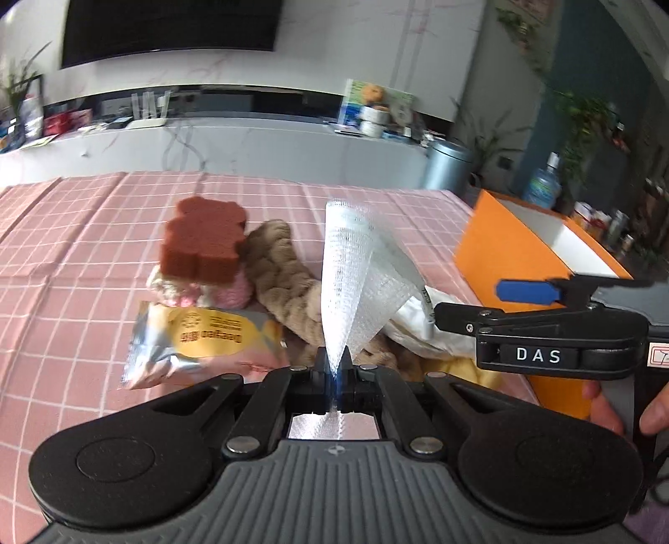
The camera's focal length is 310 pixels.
the spot at (324, 158) observed depth (cm)	146.3
the spot at (324, 158) / the foil snack packet seen at (200, 339) distance (cm)	140.3
closest to lens, the spot at (583, 215) or the foil snack packet seen at (200, 339)	foil snack packet seen at (200, 339)
